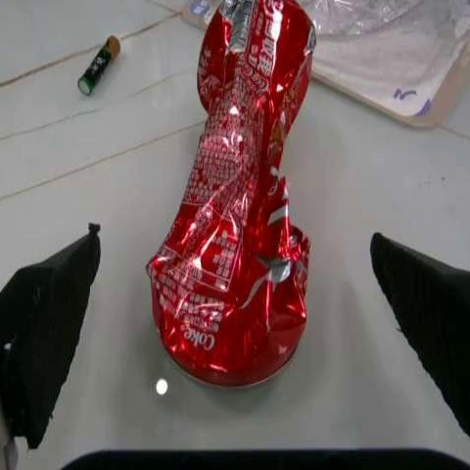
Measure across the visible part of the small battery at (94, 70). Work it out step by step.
Real size ≈ 4.2 cm
Edge pixels: (81, 91), (117, 38)
Size in the image = sqrt((117 - 81)^2 + (91 - 38)^2) = 64 px
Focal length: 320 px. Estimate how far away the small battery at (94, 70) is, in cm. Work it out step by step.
Distance from the camera = focal length * real size / size in the image = 320 * 4.2 / 64 = 21.0 cm
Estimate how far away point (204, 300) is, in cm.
10.2
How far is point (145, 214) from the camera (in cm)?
16.2
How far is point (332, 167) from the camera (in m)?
0.164
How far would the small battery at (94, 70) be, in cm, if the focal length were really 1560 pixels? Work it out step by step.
Distance from the camera = focal length * real size / size in the image = 1560 * 4.2 / 64 = 102.4 cm
